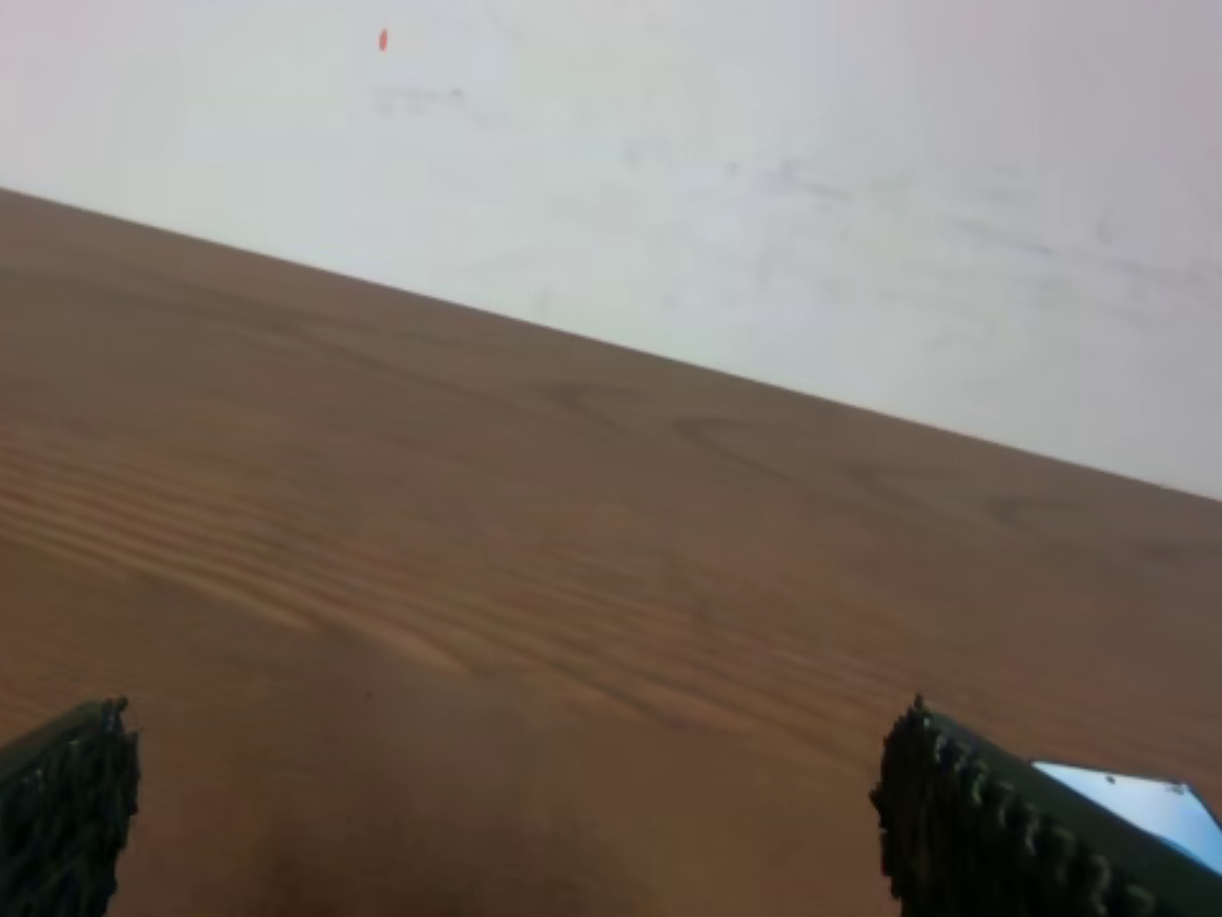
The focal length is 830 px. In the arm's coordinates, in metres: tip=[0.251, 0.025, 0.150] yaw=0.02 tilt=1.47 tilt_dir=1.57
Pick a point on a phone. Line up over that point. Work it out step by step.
Phone: pixel (1157, 803)
Going straight down, the gripper lands: below the image
Offset right in the image ≈ 0.288 m
Offset up in the image ≈ 0.136 m
Image right, in the arm's axes = (cos(yaw), sin(yaw)) = (cos(0.02), sin(0.02)) = (1.000, 0.020)
Image up, in the arm's axes = (-sin(yaw), cos(yaw)) = (-0.020, 1.000)
Move = offset right × image right + offset up × image up = 0.288 × (1.000, 0.020) + 0.136 × (-0.020, 1.000) = (0.285, 0.142) m
New position = tip + move = (0.251, 0.025) + (0.285, 0.142) = (0.536, 0.167) m
Distance to move = √(0.285² + 0.142²) = 0.318 m
Lined up to begin with (within 0.02 m)? 0.318 ≥ 0.02, so no
